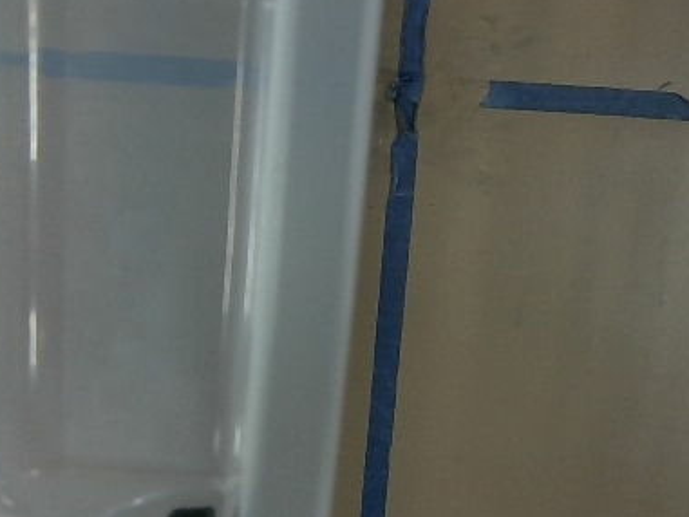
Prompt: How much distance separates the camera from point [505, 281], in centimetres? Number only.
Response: 32.3

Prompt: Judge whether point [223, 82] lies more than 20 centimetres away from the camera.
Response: Yes.

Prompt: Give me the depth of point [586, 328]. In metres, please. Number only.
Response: 0.330

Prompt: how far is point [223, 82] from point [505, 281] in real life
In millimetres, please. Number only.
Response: 130

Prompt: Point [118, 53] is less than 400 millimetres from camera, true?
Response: Yes.

